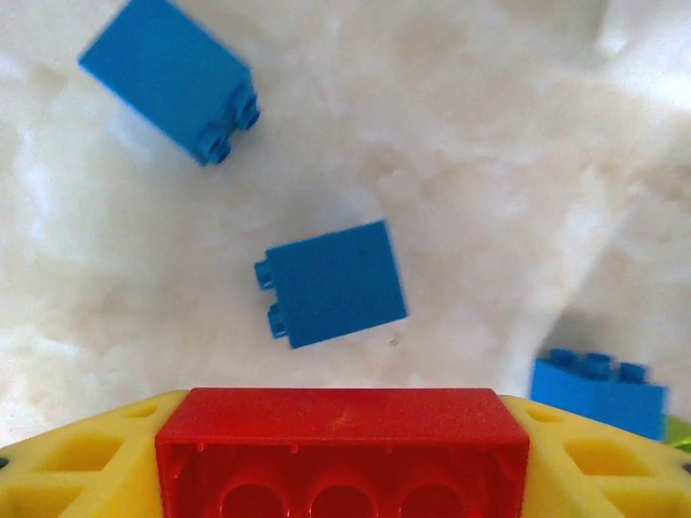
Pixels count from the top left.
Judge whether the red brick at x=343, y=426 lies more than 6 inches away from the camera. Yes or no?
no
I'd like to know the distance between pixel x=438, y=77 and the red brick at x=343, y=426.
about 5.6 inches
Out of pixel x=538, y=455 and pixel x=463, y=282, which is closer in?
pixel x=538, y=455
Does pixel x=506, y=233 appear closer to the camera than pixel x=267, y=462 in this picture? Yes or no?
no
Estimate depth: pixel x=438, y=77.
about 6.5 inches
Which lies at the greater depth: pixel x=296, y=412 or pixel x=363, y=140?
pixel x=363, y=140
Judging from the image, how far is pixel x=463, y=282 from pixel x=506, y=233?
about 1.0 inches
